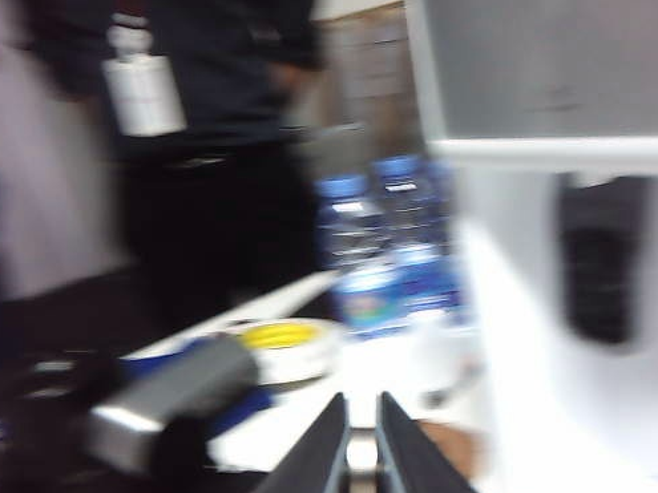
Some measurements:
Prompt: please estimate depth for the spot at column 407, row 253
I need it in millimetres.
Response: Roughly 594 mm.

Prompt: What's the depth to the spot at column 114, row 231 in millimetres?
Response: Somewhere near 1080 mm.

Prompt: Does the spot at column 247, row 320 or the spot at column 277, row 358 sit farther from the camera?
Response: The more distant is the spot at column 247, row 320.

